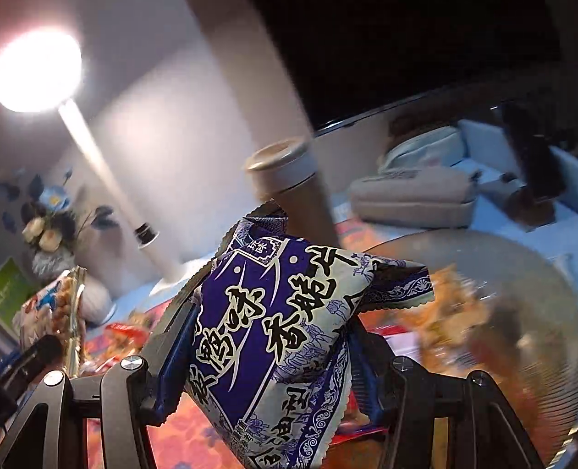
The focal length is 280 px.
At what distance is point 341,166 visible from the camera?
1.859ft

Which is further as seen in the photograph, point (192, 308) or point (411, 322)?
point (411, 322)

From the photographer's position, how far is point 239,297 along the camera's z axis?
97mm

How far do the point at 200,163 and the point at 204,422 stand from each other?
438mm

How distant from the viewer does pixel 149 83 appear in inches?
16.32

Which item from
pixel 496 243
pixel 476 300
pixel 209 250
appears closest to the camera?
pixel 476 300

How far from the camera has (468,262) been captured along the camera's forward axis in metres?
0.246

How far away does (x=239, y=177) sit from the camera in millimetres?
539

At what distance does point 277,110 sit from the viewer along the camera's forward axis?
0.491m

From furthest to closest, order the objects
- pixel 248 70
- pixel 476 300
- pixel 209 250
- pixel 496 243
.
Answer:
1. pixel 209 250
2. pixel 248 70
3. pixel 496 243
4. pixel 476 300

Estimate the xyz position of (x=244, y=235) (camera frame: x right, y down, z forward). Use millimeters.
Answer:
(-18, 0, 116)

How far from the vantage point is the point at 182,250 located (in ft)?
1.904

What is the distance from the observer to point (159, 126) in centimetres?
45.6

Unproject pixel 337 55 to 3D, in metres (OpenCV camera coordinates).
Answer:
(0.082, -0.278, 0.371)

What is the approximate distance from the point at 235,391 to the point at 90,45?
605mm

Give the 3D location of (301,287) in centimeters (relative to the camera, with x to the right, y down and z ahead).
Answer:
(0.4, 1.8, 9.3)

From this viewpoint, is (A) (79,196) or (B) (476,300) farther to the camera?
(A) (79,196)

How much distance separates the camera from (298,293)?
3.62 inches

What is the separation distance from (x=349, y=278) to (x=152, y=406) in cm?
7.3

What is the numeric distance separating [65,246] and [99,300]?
0.480ft

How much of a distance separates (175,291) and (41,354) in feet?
1.120

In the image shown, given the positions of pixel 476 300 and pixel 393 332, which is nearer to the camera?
pixel 476 300

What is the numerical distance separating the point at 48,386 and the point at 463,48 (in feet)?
2.240
